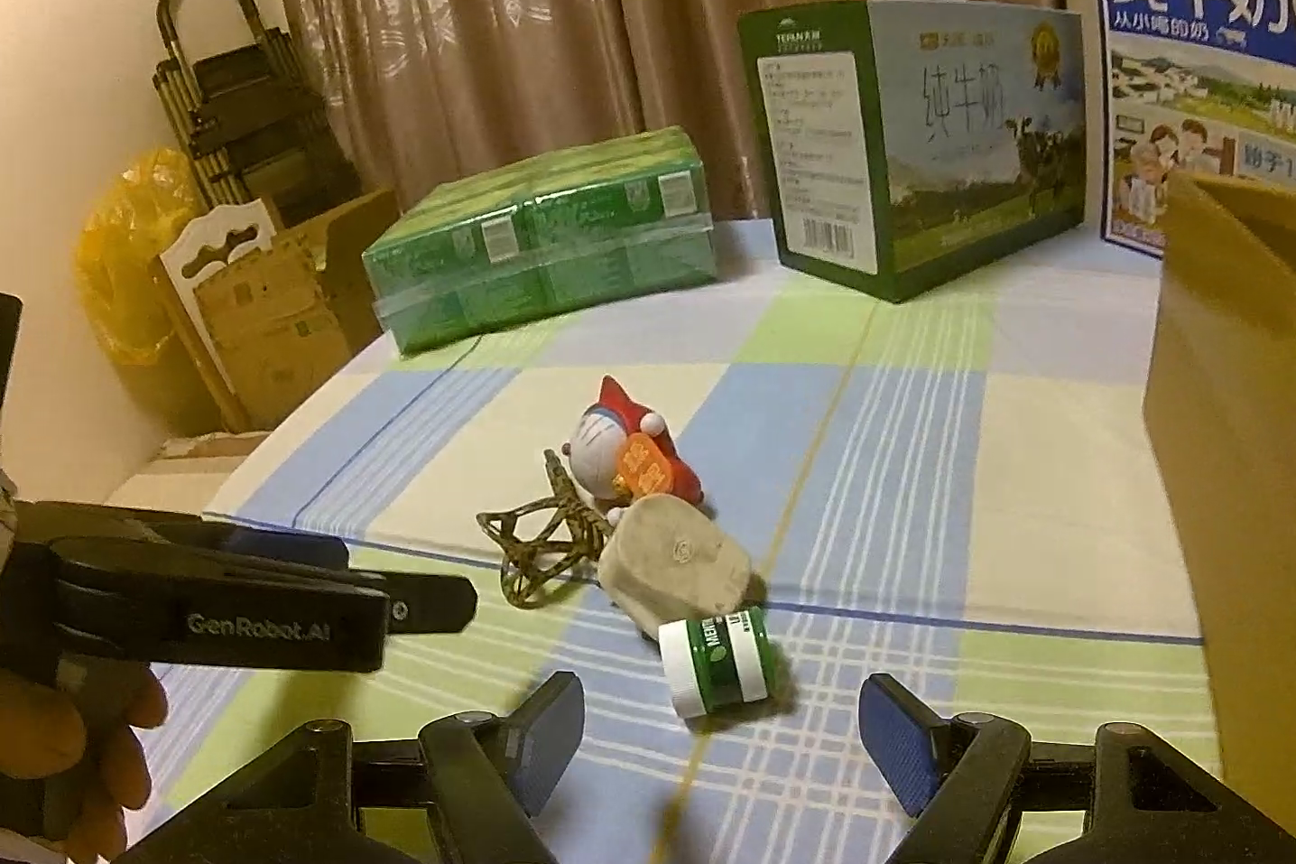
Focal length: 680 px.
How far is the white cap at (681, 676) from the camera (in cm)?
21.0
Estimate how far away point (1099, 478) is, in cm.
26.4
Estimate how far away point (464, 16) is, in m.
1.174
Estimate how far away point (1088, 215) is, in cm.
51.0
